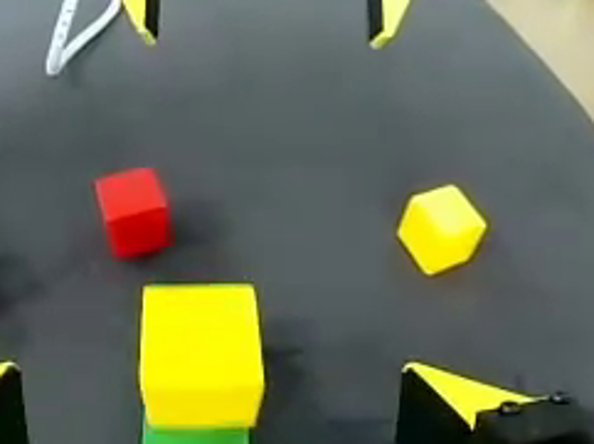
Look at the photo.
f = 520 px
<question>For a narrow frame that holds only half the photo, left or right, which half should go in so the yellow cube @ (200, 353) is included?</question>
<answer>left</answer>
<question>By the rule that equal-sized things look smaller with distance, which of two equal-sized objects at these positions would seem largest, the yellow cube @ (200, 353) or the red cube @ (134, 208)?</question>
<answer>the yellow cube</answer>
